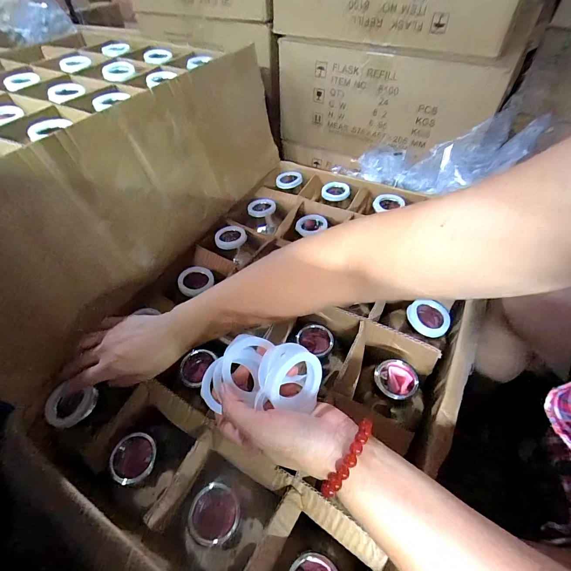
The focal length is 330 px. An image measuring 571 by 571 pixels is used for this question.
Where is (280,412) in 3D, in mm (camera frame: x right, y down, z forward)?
(-4, 103, 265)

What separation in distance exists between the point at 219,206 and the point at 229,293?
337mm

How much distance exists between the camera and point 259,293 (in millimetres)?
341

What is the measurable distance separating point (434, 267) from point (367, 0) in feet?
1.886

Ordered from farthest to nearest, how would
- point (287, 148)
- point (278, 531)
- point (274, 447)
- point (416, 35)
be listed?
point (287, 148) → point (416, 35) → point (278, 531) → point (274, 447)

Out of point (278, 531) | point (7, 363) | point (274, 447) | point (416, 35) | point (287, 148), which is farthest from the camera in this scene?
point (287, 148)

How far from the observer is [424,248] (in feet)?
0.858

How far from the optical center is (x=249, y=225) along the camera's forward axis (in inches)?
26.07

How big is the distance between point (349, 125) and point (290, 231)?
0.963 ft

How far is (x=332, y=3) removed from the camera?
0.643 meters

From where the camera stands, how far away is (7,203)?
0.372 metres

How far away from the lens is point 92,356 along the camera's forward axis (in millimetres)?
370

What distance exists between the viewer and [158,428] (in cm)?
40.7

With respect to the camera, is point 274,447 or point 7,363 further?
point 7,363

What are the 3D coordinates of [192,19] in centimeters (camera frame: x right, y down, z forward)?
(-23.6, -67.1, 82.5)

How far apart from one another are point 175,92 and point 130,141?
10.8 centimetres

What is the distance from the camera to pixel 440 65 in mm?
576

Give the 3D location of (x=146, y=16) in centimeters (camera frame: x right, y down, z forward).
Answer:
(-38.3, -73.9, 89.9)

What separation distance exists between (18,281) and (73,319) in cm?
7.7

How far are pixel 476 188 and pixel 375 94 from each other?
51.7cm

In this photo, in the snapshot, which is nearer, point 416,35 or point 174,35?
point 416,35

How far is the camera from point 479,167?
0.614 metres

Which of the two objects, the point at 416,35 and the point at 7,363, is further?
the point at 416,35
